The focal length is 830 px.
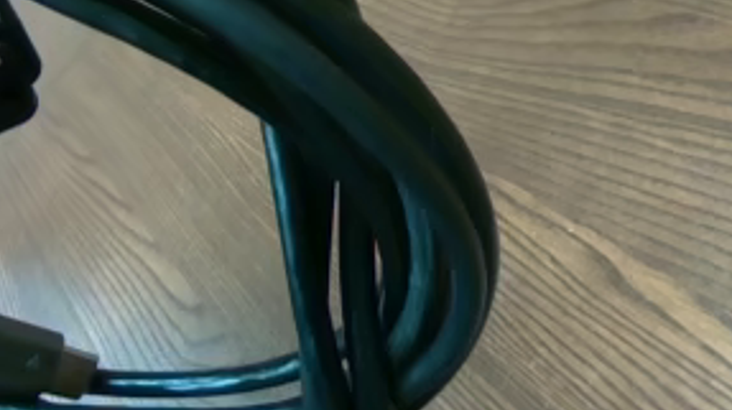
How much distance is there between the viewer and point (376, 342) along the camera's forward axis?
11.2cm

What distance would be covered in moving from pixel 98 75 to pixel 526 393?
617 mm

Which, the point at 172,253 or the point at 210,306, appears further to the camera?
the point at 172,253

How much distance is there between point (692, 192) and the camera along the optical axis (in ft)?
1.128

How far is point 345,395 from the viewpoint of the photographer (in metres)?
0.115

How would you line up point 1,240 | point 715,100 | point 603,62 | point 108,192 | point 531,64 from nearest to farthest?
point 715,100 < point 603,62 < point 531,64 < point 108,192 < point 1,240

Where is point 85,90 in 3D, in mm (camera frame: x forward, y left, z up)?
(834, 268, 111)

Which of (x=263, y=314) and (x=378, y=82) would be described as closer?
(x=378, y=82)

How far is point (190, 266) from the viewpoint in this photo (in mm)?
567

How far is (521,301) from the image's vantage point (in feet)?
1.234

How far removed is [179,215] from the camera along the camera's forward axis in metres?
0.607

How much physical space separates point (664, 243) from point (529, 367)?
3.14 inches

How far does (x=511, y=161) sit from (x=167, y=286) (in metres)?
0.267

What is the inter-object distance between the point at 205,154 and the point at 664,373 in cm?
40.2

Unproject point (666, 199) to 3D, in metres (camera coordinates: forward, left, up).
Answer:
(0.350, -0.132, 0.002)

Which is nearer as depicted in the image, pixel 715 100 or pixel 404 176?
pixel 404 176

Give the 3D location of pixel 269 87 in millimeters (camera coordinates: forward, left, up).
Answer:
(94, 10, 13)

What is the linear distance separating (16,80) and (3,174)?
28.25 inches

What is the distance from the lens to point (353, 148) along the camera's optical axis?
0.096 m

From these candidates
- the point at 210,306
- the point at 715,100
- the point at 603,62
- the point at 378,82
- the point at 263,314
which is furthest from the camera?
the point at 210,306

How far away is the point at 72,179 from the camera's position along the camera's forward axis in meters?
0.750

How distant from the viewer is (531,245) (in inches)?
15.25
